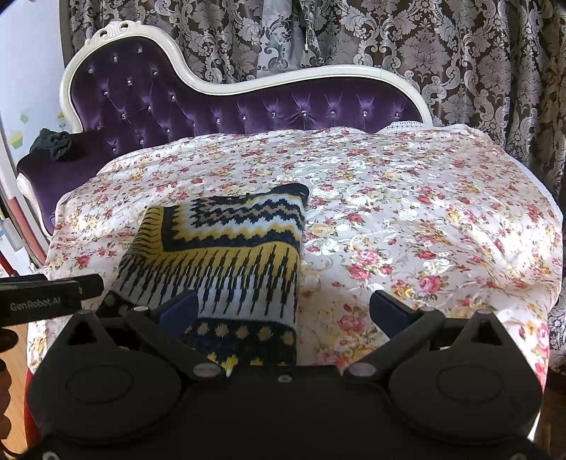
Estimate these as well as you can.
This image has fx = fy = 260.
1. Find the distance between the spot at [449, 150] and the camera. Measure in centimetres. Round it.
55 cm
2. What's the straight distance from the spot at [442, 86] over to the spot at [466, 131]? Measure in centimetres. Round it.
16 cm
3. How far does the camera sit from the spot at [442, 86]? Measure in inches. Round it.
24 in
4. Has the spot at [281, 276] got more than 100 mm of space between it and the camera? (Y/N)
Y
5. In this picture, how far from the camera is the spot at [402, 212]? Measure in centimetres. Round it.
36 cm
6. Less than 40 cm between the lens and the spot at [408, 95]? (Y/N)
N
